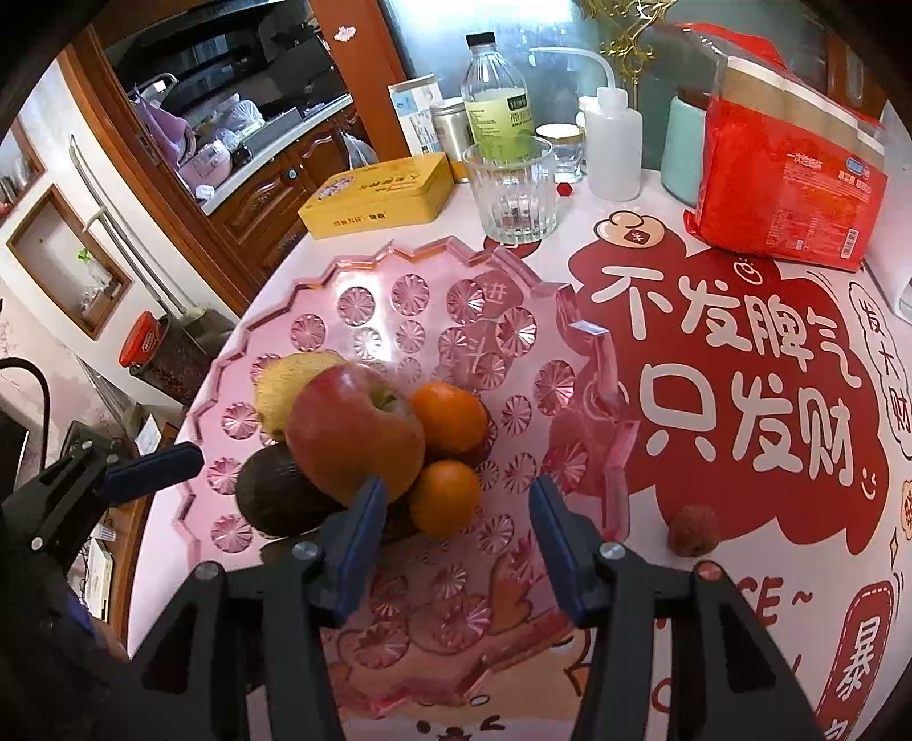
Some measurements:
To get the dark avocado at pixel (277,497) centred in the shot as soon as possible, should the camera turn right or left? left
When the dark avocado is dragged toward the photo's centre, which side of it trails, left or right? left
